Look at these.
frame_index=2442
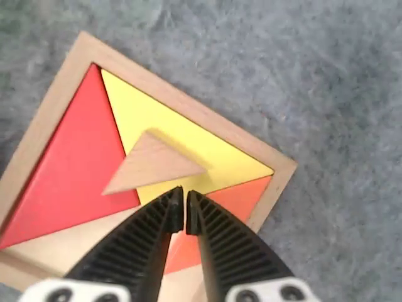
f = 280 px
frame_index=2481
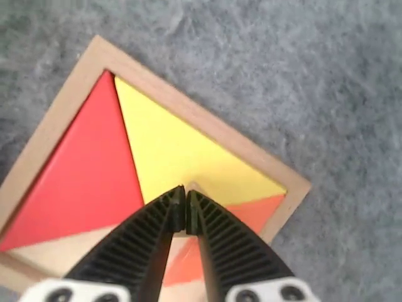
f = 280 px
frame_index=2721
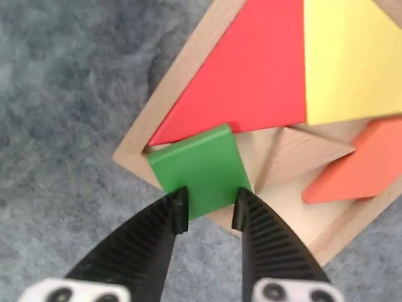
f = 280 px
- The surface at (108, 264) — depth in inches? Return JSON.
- {"estimate_in": 3.2}
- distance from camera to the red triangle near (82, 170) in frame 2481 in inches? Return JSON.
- {"estimate_in": 5.1}
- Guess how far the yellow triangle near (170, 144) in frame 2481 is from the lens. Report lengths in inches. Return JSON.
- {"estimate_in": 5.2}
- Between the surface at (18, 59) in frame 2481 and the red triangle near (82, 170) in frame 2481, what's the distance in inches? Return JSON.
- {"estimate_in": 2.2}
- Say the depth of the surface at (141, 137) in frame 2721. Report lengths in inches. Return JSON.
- {"estimate_in": 5.0}
